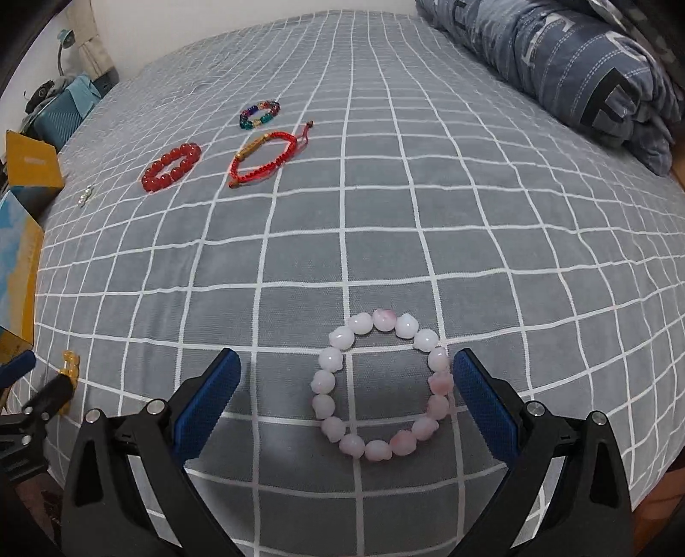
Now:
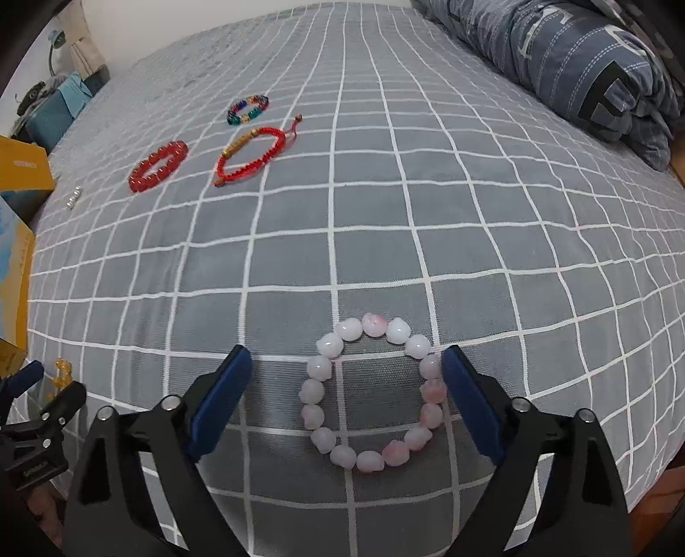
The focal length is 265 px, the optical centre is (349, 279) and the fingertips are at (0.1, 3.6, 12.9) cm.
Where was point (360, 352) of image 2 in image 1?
[369, 345]
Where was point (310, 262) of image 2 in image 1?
[322, 260]
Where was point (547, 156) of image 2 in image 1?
[549, 162]
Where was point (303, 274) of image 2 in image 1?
[316, 271]
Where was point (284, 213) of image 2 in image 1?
[297, 214]
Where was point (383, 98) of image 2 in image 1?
[391, 105]
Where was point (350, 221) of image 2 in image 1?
[361, 222]
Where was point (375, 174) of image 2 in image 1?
[383, 178]
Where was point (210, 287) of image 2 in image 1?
[225, 283]
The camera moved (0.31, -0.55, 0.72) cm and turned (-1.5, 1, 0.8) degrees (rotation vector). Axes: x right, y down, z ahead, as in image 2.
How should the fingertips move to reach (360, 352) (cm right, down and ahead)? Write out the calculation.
Match in image 1: (369, 345)
Lens distortion: small
With the camera's turn undone = (369, 345) rotated by (1.5, -1, -0.8) degrees = (365, 337)
Parallax in y = 337 - 352 = -15 px
Pixels from centre = 337 - 279 = 58 px
Depth = (focal length * move down - pixels from centre * move ahead) / parallax = (265 * (-0.55) - 58 * 0.72) / (-15) = (-145.75 - 41.76) / (-15) = -187.51 / (-15) = 12.5 cm
Right of the camera = (x - centre x) * depth / focal length = (360 - 349) * 12.5 / 265 = 0.5 cm
Down from the camera = (y - centre y) * depth / focal length = (352 - 279) * 12.5 / 265 = 3.4 cm
Offset = (right, down, depth) - fingertips = (0.5, 3.4, 12.5) - (0.1, 3.6, 12.9) = (0.4, -0.2, -0.4) cm
Would the fingertips close on that exact spot? yes
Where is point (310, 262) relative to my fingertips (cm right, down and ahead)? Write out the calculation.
Match in image 1: (322, 260)
Lens distortion: small
With the camera's turn undone = (322, 260) rotated by (1.5, -1, -0.8) degrees = (317, 253)
Parallax in y = 253 - 262 = -9 px, too small to triangulate
Depth ≈ 14.3 cm
Right of the camera = (x - centre x) * depth / focal length = (310 - 349) * 14.3 / 265 = -2.1 cm
Down from the camera = (y - centre y) * depth / focal length = (262 - 279) * 14.3 / 265 = -0.9 cm
Offset = (right, down, depth) - fingertips = (-2.1, -0.9, 14.3) - (0.1, 3.6, 12.9) = (-2.2, -4.5, 1.4) cm
Would the fingertips close on that exact spot? no
